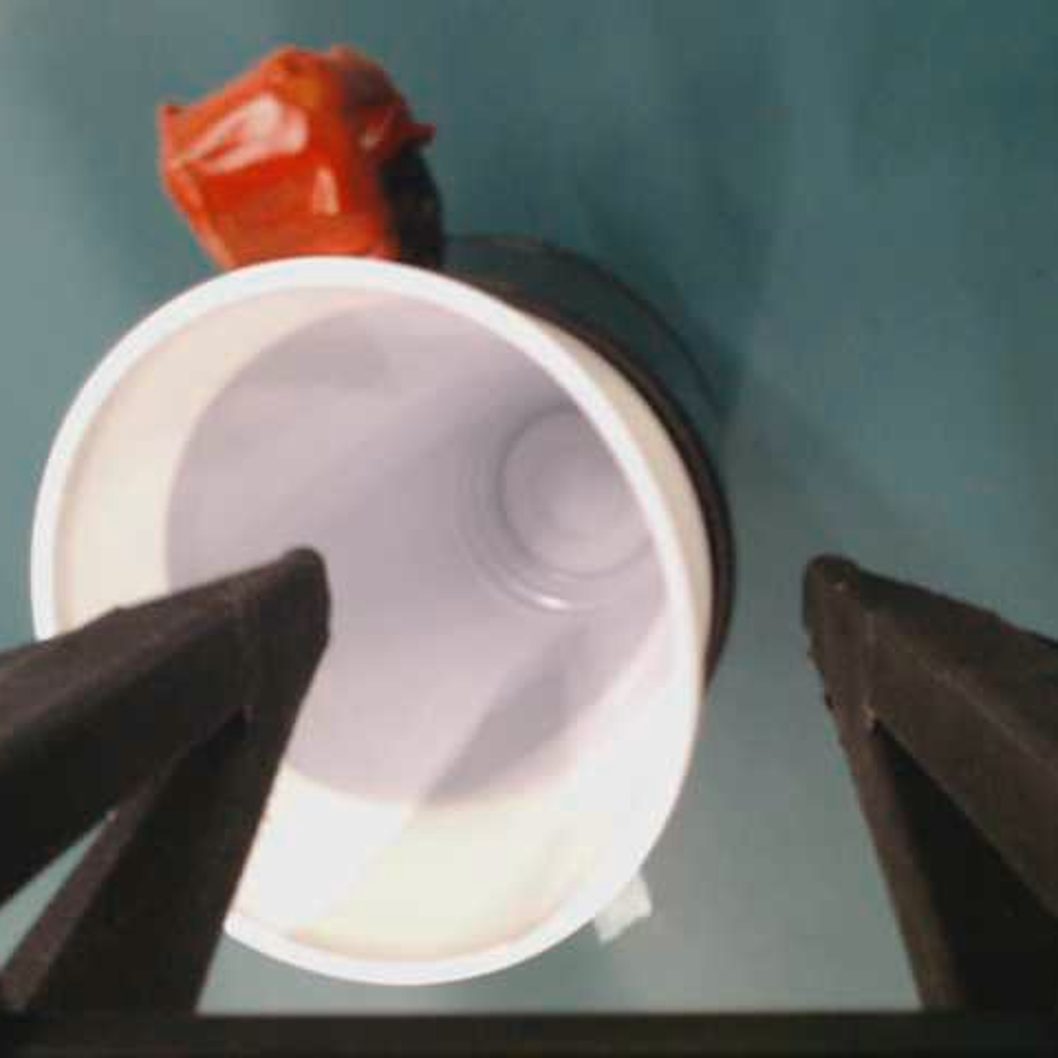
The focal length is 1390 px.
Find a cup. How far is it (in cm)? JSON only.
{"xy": [382, 620], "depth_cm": 19.0}
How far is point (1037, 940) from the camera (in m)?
0.096
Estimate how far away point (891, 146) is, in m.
0.202
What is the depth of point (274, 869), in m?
0.160
